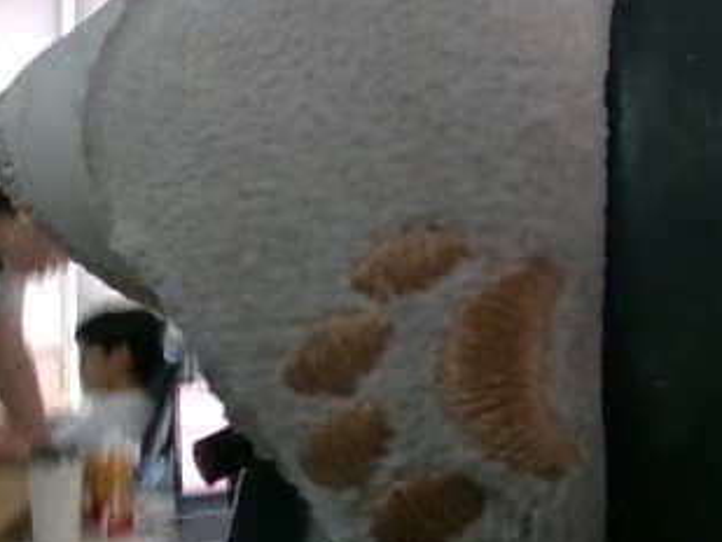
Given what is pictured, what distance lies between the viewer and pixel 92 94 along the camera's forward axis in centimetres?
7.0

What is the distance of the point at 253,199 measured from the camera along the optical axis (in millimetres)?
64

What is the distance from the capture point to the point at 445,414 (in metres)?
0.064

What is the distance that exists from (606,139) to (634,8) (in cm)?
1.1

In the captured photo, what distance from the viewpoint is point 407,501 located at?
6.6 centimetres

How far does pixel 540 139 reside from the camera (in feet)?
0.201

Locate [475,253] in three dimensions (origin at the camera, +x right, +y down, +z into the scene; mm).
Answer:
(8, -1, 62)

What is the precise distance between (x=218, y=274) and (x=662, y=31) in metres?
0.036

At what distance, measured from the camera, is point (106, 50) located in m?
0.071

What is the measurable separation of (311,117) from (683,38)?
28 millimetres

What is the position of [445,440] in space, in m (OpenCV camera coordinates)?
(0.006, 0.012, 0.065)

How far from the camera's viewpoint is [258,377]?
6.6cm

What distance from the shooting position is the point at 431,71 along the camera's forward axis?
6.1cm

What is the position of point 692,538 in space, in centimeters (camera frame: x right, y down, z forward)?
(2.5, 2.1, 6.9)

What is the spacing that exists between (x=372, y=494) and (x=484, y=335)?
0.047ft

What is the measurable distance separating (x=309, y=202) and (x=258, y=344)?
0.035 feet

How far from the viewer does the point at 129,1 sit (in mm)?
73
